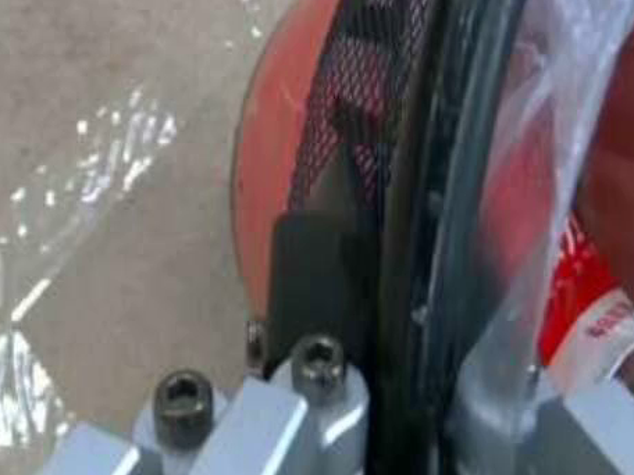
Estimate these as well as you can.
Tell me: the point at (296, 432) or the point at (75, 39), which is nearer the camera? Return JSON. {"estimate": "point at (296, 432)"}
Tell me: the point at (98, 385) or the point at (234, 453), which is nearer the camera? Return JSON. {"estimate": "point at (234, 453)"}
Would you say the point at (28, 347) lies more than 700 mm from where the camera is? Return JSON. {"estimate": false}
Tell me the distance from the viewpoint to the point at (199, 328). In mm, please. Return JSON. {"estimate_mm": 424}
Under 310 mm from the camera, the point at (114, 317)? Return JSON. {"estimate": false}
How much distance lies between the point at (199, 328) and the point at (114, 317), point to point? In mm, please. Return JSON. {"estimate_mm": 51}
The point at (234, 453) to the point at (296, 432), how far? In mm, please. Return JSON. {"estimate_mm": 8}
